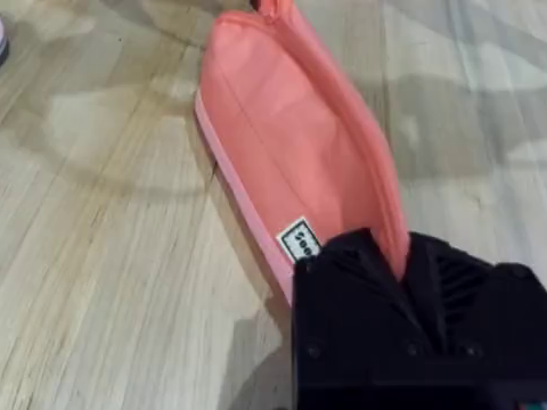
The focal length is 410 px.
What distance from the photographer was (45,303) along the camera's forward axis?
0.715ft

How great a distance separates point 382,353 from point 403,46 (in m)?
0.39

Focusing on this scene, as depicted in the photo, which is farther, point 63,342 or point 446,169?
point 446,169

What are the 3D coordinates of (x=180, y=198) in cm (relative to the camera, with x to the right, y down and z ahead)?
(-6.0, -0.4, 27.0)

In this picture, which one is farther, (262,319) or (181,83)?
(181,83)

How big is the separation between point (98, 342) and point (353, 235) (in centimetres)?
14.0

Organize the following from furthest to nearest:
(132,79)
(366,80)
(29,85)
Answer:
(366,80)
(132,79)
(29,85)

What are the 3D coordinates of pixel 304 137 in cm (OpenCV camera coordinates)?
(1.5, -3.3, 19.9)

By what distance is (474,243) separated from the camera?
1.006 feet

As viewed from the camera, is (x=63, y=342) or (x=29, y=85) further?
(x=29, y=85)

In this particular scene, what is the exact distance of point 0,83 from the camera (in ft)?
0.94

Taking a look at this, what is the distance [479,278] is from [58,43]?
32.8cm

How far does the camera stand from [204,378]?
0.21 meters

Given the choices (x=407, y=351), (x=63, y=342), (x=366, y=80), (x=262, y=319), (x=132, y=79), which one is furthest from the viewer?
(x=366, y=80)

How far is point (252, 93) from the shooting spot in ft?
0.70

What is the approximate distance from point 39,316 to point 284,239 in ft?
0.43

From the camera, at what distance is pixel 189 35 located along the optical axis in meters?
0.36

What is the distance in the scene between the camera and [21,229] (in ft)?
0.77

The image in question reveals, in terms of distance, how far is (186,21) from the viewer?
36.9 cm

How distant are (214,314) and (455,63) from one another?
36.9 cm

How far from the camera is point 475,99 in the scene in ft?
1.34

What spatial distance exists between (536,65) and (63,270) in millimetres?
524

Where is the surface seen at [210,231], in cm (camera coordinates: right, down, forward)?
(-4.0, 1.7, 26.2)
